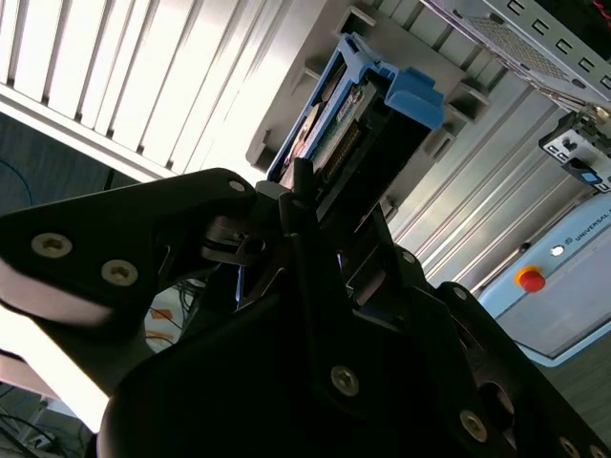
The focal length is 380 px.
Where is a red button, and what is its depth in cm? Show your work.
Position in the image: (531, 281)
Opposite edges: (523, 273), (540, 289)
Span in the image = sqrt((540 - 523)**2 + (289 - 273)**2) = 23 px
True span ~ 3.0 cm
Distance from the camera = focal length * true span / span in the image = 380 * 3.0 / 23 = 49.6 cm
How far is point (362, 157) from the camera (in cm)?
13.3
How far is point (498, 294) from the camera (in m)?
0.527
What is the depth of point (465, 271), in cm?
56.0
